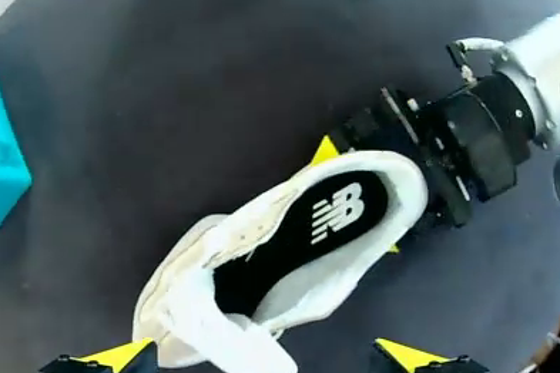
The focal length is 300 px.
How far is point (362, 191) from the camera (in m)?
0.246
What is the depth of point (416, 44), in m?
0.275
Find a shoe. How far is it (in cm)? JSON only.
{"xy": [265, 269], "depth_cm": 27.0}
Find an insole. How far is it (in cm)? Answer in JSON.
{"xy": [342, 208], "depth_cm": 25.1}
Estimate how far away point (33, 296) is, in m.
0.297
